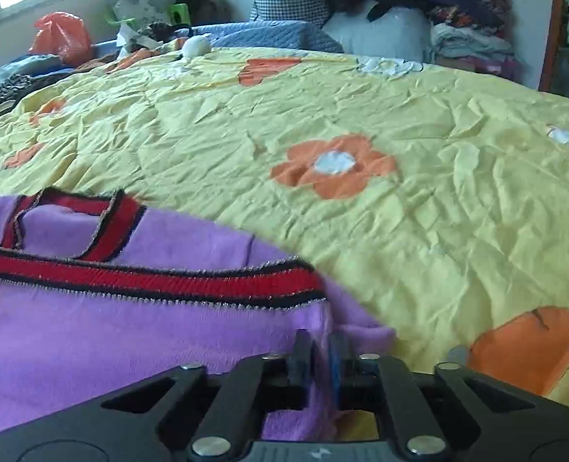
More than 40 cm between the camera and point 406,178? Answer in JSON. -> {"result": false}
Measure point 117,271 to point 502,278, straight line. (in centimetres) Answer in JSON. -> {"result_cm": 23}
Which sits in front relative to the camera, point 273,246 or point 228,65? Answer in JSON. -> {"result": "point 273,246"}
What's the camera depth reading for point 117,337 (centimetres)? Answer in JSON. -> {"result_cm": 15}
Give me the range from the camera to point 502,278. (in centimetres) Answer in JSON. -> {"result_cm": 18}
What's the straight distance from point 228,65 over to point 273,246 (centimetres)? Answer in JSON. -> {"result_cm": 48}
Work out how far point 285,267 is from the camera's viewpoint. (in centimetres) Answer in JSON. -> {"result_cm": 19}
If you measured straight from point 285,267 to point 406,178 with a ruler, what would you get (centimetres)? Answer in JSON. -> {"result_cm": 13}
